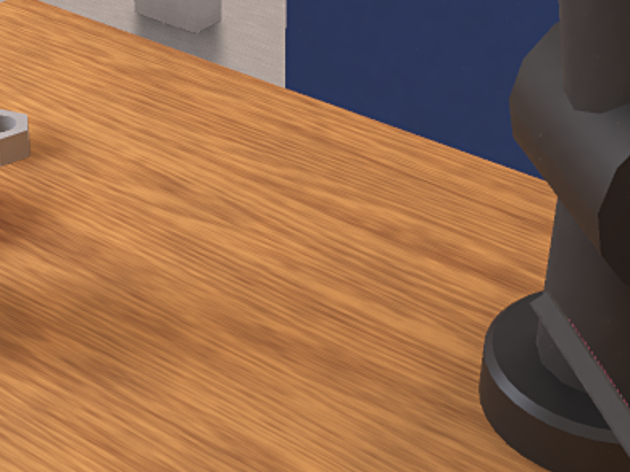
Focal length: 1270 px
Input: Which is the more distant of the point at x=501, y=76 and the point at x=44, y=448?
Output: The point at x=501, y=76
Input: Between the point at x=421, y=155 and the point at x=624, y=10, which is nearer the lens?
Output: The point at x=624, y=10
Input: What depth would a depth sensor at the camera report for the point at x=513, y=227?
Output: 79.0 cm
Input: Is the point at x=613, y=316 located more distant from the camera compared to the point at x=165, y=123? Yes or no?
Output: No
